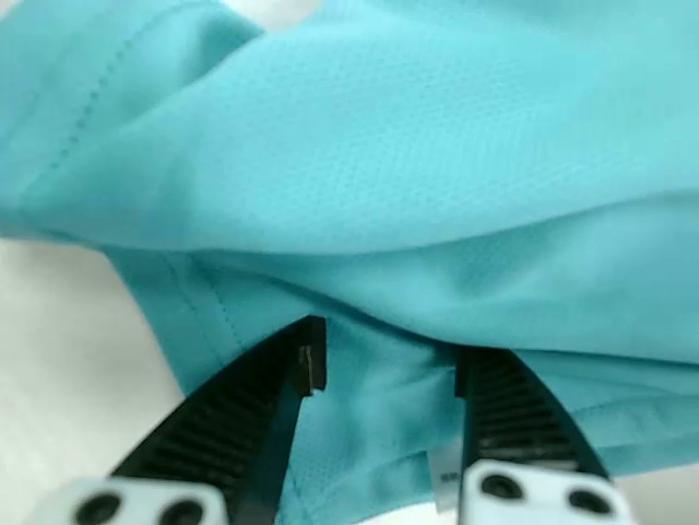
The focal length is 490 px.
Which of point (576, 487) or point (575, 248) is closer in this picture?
point (576, 487)

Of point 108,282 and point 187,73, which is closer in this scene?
point 187,73

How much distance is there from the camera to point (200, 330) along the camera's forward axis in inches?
4.97

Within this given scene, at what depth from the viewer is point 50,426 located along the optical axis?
0.14m

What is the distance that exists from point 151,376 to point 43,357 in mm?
28

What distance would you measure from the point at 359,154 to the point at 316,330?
5.3cm

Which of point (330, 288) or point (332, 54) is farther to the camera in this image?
point (330, 288)

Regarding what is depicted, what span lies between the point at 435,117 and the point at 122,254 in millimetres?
86

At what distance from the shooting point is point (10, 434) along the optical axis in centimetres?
14.0

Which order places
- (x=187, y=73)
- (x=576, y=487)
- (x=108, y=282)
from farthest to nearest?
(x=108, y=282) → (x=187, y=73) → (x=576, y=487)

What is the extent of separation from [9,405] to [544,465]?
138 mm

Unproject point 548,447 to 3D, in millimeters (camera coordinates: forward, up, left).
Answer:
(85, -32, -34)

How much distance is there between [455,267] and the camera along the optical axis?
4.50 inches

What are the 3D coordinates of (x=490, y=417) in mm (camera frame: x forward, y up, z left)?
(93, -29, -27)

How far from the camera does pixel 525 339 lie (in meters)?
0.12

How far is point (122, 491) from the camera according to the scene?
0.07 meters

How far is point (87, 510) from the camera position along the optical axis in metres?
0.07

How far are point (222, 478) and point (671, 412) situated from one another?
0.12 meters

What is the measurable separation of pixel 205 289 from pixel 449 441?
7.6 cm

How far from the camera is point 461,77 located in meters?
0.08

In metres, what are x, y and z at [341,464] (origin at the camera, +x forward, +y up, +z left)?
(0.134, -0.055, 0.002)

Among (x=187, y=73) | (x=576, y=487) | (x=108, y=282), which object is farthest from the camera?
(x=108, y=282)

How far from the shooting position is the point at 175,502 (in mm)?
72
